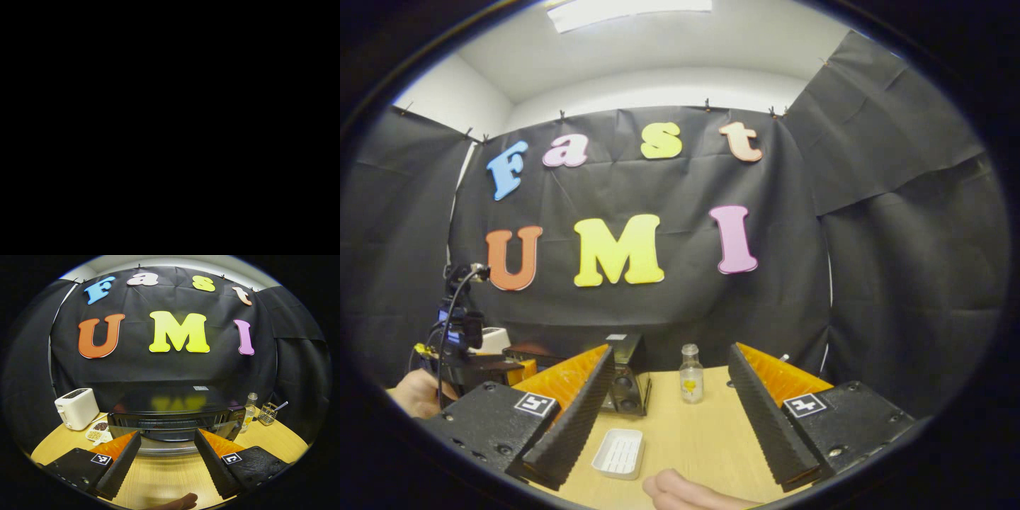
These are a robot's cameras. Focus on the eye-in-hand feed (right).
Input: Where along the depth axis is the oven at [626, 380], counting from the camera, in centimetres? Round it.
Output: ~39 cm.
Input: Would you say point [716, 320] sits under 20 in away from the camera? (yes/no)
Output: No.
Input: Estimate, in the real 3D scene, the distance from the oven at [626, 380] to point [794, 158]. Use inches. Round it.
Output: ~48 in.
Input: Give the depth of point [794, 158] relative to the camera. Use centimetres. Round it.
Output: ~94 cm.
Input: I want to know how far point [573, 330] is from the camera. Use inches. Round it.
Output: ~30 in.
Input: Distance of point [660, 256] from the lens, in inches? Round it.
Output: ~34 in.
